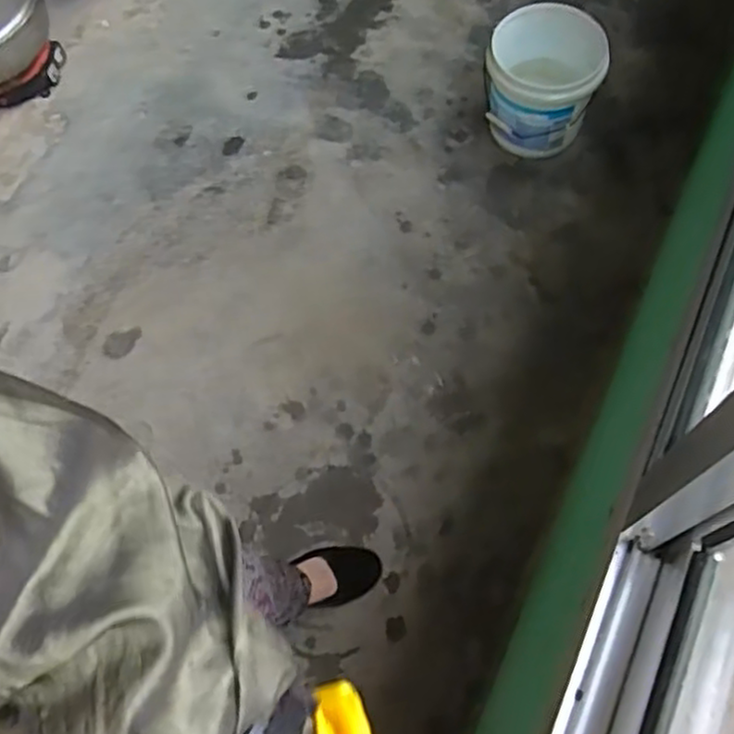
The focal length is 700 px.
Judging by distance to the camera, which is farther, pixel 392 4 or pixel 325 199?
pixel 392 4

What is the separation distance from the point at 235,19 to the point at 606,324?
3.649 feet

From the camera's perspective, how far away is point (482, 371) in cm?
120.4

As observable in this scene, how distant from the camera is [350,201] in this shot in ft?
4.513

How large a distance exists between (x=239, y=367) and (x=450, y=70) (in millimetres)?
789

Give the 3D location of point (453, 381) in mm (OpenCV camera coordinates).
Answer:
(148, 25, 1208)

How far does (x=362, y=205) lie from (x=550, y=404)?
53.4cm

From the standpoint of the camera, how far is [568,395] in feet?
3.783

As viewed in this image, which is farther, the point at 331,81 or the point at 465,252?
the point at 331,81

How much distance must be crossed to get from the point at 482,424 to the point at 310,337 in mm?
343

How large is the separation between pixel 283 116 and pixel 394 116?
0.232m

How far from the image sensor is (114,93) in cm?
153.1

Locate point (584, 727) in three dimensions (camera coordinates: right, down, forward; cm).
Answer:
(14.9, 24.7, 48.3)

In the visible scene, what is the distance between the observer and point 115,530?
0.952 ft

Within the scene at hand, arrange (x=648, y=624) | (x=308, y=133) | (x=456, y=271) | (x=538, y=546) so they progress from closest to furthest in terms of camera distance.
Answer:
(x=648, y=624) < (x=538, y=546) < (x=456, y=271) < (x=308, y=133)

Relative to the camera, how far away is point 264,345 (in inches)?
49.74

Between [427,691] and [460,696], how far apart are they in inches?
1.90

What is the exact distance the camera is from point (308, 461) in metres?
1.174

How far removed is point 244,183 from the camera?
1.393 meters

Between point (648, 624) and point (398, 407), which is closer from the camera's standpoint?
point (648, 624)

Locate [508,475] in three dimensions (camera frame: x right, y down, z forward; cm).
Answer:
(23.1, 17.6, 114.2)

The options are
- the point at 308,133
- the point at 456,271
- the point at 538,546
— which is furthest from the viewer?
the point at 308,133

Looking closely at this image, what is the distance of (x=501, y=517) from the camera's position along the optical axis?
3.698 ft
